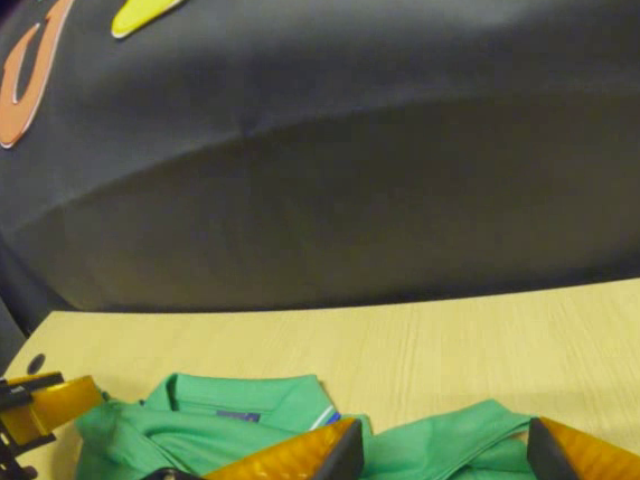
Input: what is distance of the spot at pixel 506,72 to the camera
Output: about 0.180 meters
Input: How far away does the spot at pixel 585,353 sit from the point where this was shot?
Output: about 0.182 meters
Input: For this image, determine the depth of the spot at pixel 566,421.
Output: about 0.145 meters
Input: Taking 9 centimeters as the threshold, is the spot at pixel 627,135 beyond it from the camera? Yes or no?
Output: yes
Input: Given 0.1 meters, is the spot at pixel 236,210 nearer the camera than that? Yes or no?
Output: no
